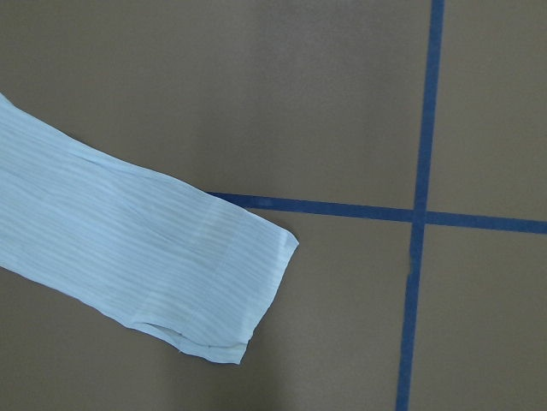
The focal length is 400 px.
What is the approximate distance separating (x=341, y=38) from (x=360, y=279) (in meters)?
0.190

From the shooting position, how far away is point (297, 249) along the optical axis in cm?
31.4

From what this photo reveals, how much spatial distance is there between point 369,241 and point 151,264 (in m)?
0.174

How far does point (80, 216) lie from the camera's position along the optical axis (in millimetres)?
319

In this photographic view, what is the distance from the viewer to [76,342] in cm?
32.2

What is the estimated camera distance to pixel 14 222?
0.321 metres

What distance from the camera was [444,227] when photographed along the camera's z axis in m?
0.308

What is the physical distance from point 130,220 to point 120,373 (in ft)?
0.410

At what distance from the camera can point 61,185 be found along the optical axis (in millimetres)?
320

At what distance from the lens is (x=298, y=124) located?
31.3cm

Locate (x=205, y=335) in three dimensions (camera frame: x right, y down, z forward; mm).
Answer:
(-55, 104, 314)

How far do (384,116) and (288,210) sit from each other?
0.105 meters

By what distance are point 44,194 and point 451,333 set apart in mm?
343

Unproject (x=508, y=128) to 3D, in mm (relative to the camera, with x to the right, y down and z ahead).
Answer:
(181, -59, 305)

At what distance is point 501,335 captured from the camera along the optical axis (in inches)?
12.09

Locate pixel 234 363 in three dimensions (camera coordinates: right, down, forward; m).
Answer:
(-0.032, 0.127, 0.316)

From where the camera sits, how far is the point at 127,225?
12.51 inches

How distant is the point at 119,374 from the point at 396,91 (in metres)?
0.317
